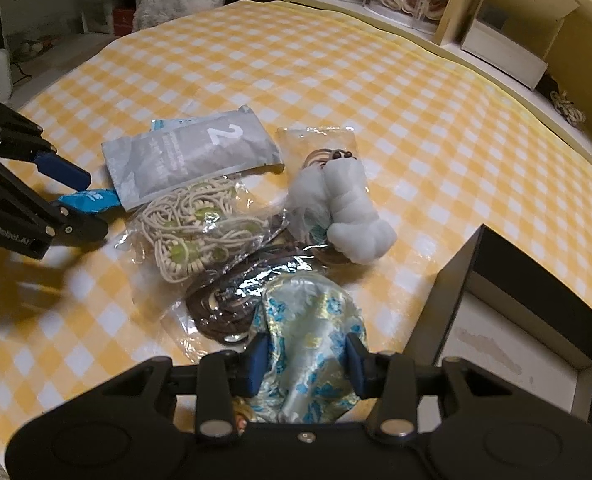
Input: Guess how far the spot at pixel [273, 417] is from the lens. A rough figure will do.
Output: 4 inches
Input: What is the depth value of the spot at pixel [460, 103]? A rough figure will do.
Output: 14 inches
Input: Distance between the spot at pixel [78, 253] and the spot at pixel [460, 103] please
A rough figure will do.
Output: 19 inches
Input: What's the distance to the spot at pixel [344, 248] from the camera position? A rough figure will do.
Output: 8 inches
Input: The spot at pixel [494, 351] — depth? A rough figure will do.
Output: 8 inches
